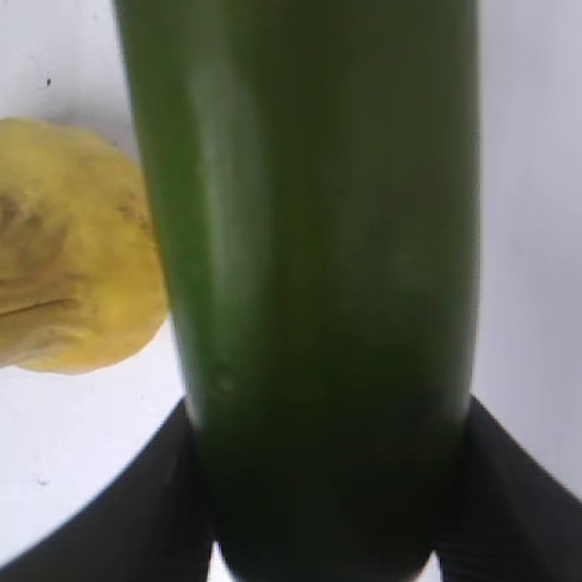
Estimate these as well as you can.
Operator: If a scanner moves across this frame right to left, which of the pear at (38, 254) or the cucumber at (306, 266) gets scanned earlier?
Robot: The cucumber
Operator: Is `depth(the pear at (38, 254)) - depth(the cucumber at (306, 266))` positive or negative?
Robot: Positive
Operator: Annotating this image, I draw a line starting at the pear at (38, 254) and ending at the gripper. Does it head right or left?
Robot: Right
